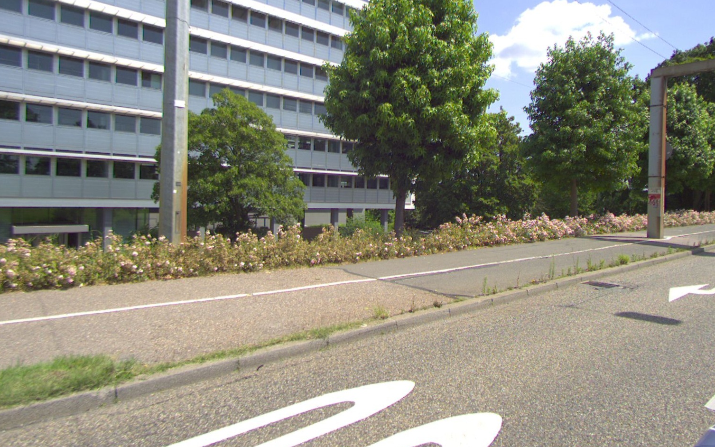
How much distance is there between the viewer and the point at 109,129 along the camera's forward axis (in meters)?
33.6

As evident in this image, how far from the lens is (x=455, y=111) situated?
10.7 meters

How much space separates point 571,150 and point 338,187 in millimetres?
31131

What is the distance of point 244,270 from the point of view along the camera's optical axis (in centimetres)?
843

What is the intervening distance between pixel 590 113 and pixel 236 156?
618 inches

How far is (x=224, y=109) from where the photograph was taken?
22961 mm

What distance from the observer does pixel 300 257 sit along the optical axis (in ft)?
30.0

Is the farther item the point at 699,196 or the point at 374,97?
the point at 699,196

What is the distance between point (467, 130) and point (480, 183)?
88.6 ft

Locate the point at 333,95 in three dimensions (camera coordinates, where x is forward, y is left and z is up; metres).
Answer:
(11.80, 0.61, 3.12)

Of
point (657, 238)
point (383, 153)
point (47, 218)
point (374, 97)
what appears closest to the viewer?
point (374, 97)

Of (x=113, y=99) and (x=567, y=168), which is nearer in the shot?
(x=567, y=168)

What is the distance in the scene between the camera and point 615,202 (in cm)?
5231

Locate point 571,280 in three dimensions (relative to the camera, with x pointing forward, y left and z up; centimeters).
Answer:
(852, -379, -96)

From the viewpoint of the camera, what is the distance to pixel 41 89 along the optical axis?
30.7 meters

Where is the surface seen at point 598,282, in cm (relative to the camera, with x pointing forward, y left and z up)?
(876, -440, -102)

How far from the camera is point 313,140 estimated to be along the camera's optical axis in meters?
45.5

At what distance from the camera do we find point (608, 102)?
18773 millimetres

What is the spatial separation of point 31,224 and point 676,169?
40.8 metres

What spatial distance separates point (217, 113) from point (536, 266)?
18.7 meters

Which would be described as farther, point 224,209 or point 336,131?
point 224,209

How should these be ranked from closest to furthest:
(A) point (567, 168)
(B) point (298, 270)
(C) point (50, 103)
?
1. (B) point (298, 270)
2. (A) point (567, 168)
3. (C) point (50, 103)

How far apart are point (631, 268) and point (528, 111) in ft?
37.8
